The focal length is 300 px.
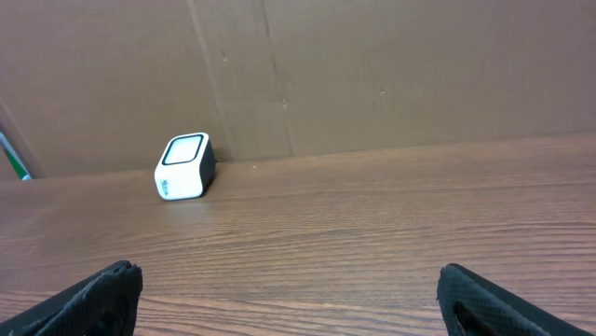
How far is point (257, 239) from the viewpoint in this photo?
420 millimetres

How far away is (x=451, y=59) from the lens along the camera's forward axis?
20.42 inches

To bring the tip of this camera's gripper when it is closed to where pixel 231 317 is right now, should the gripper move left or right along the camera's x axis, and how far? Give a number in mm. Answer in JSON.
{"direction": "left", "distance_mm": 65}

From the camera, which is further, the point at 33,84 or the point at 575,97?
the point at 33,84

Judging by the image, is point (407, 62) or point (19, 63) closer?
point (407, 62)

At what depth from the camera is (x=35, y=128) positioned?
831 millimetres

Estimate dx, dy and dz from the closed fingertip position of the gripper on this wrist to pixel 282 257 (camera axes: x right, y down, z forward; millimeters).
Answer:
(-16, 78, 282)

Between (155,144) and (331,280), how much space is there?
588 mm

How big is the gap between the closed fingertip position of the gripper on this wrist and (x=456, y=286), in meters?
0.05

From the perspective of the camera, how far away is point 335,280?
1.076 ft

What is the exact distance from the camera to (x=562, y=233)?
1.078ft

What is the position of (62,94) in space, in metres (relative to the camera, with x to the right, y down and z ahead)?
(-0.578, -0.179, 0.744)

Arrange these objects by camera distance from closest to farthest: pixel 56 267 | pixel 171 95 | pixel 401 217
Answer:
pixel 401 217 → pixel 56 267 → pixel 171 95

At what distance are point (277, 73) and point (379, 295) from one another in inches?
17.40

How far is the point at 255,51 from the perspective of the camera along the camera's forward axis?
0.58 meters

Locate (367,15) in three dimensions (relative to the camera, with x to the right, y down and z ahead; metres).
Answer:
(0.123, -0.258, 0.514)

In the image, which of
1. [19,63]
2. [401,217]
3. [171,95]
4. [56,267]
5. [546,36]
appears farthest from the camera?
[19,63]

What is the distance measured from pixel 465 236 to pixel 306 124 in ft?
1.21

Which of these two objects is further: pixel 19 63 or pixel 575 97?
pixel 19 63

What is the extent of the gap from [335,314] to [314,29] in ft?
1.52

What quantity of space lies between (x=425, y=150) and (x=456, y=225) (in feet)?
0.74

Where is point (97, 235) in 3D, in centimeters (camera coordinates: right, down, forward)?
(-33.3, 11.6, 50.4)

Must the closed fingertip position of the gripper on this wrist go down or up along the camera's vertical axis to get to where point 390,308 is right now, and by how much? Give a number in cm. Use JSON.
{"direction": "down", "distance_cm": 10.0}

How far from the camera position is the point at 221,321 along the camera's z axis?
0.31 metres

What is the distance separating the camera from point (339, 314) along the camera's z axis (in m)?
0.29

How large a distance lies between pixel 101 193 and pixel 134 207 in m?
0.15

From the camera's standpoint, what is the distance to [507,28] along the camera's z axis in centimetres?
48.1
